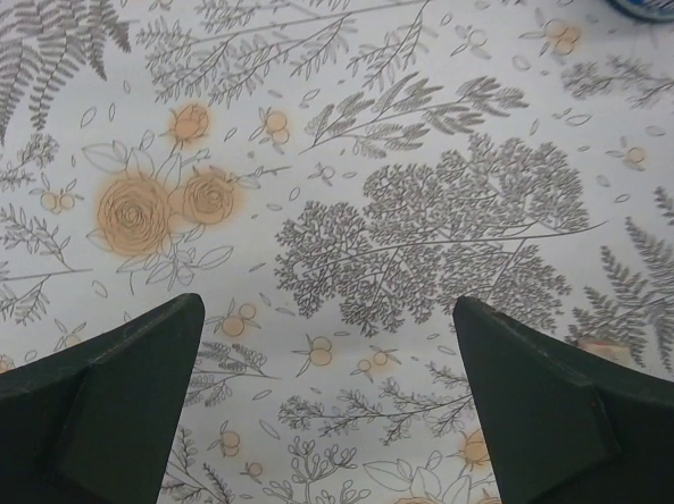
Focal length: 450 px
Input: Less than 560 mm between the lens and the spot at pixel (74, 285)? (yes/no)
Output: Yes
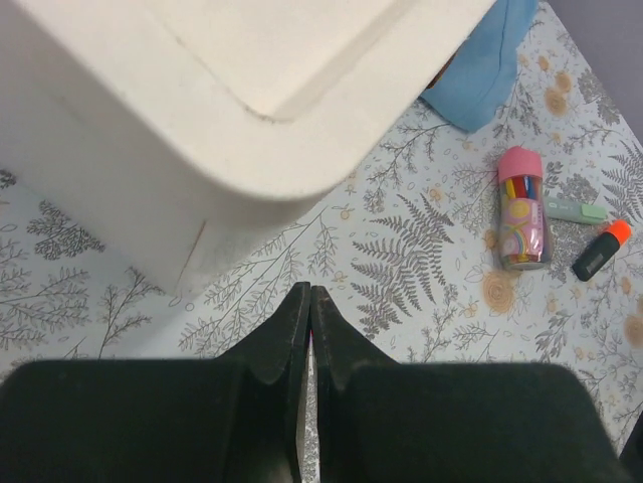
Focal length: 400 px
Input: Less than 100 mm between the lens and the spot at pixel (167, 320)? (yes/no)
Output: No
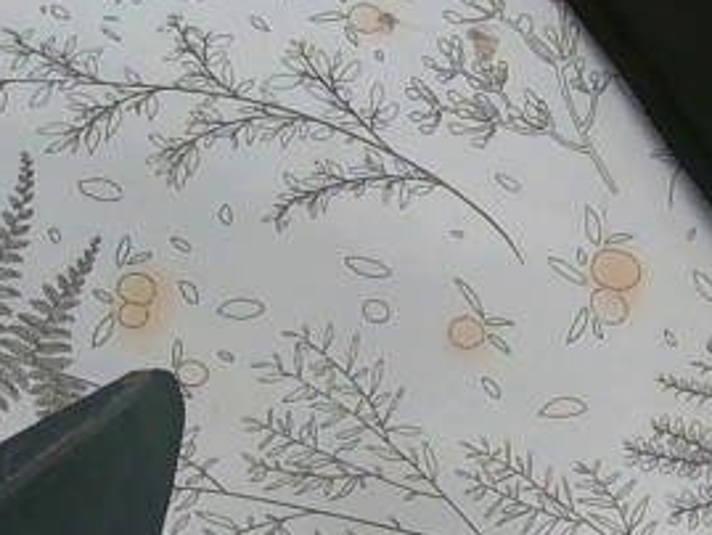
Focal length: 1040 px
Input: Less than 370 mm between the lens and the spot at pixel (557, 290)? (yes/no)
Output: Yes
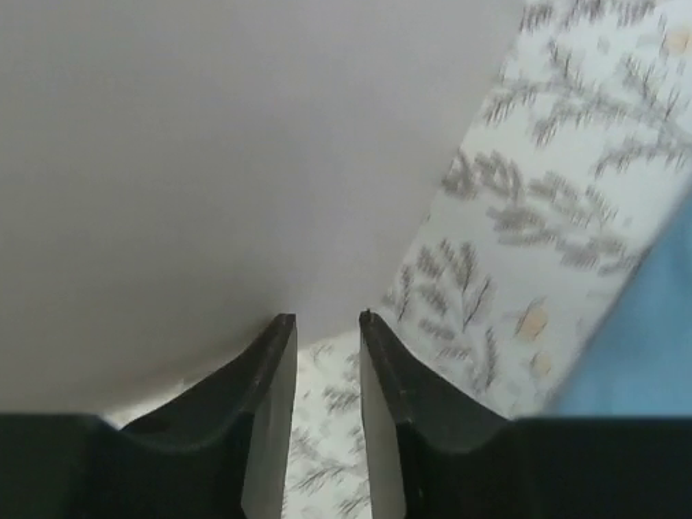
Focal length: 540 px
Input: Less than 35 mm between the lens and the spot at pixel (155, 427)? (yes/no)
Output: No
